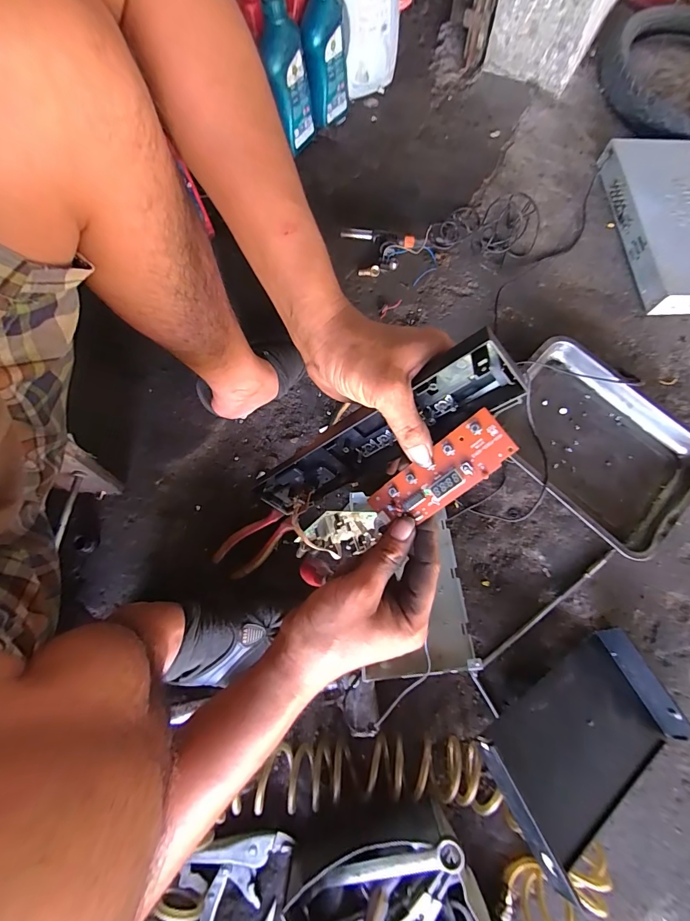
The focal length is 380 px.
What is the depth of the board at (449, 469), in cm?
29.2
